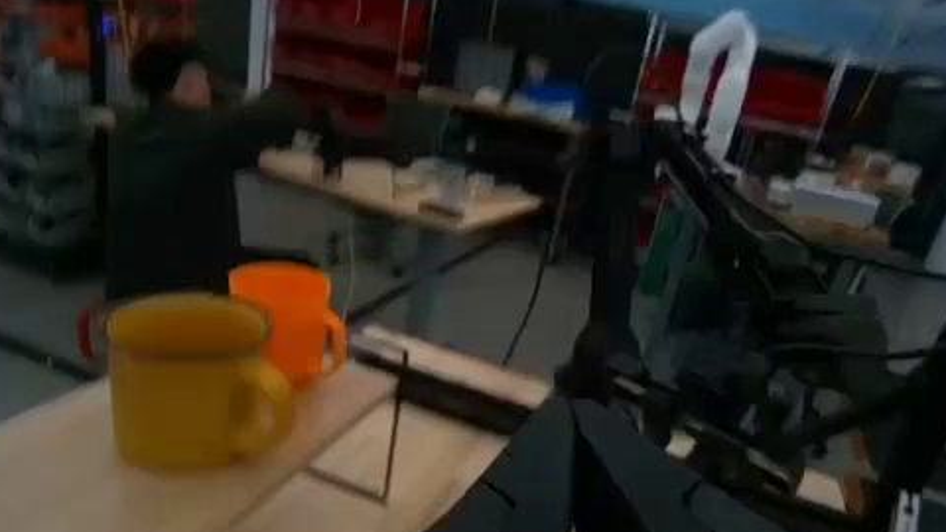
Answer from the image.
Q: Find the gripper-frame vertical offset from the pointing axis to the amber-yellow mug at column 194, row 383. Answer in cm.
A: Down by 12.4 centimeters
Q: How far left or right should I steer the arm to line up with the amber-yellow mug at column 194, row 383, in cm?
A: Left by 22.3 centimeters
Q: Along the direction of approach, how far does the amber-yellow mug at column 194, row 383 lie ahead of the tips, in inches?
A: Approximately 11.1 inches
